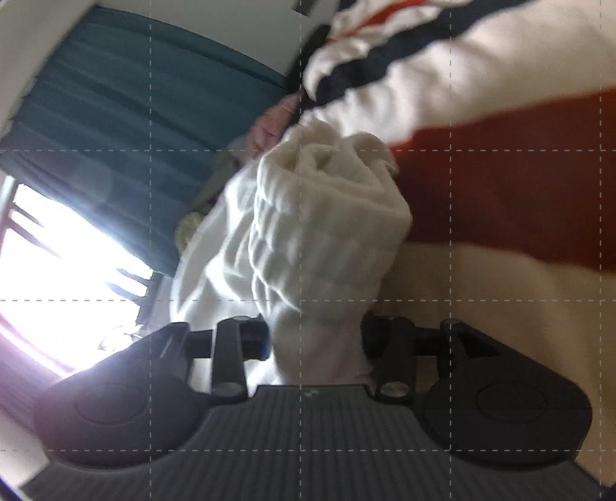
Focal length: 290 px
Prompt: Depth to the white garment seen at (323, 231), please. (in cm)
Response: 9.2 cm

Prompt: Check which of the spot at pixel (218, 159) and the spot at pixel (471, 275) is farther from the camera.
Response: the spot at pixel (218, 159)

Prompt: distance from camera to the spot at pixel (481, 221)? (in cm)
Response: 12.1 cm

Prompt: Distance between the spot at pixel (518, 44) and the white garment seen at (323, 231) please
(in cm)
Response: 18.6 cm

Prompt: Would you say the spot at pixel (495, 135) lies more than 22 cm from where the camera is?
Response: no

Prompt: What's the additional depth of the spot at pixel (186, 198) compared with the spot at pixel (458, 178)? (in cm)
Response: 134.8 cm

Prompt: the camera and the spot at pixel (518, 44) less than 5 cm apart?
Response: no

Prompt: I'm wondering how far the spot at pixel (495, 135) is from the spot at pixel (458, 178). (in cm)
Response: 3.5 cm

